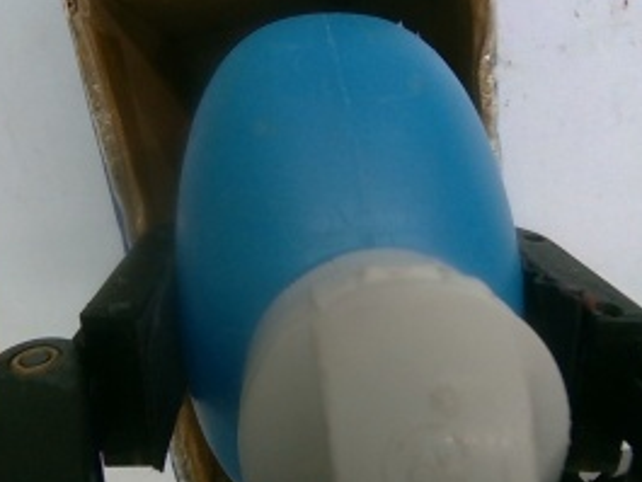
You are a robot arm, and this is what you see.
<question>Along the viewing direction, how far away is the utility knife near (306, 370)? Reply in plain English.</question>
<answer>I'd need a view that shows the utility knife, and this one doesn't.</answer>
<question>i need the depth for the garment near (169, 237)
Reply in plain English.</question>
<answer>I can't tell, because I don't see any garment.</answer>
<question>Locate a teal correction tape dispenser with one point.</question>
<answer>No teal correction tape dispenser in view, so I can't say.</answer>
<question>Camera-to-point at (274, 170) range? Reply in plain English.</question>
<answer>It's 8 centimeters away.</answer>
<question>Locate a blue bottle with one point.</question>
<answer>(337, 187)</answer>
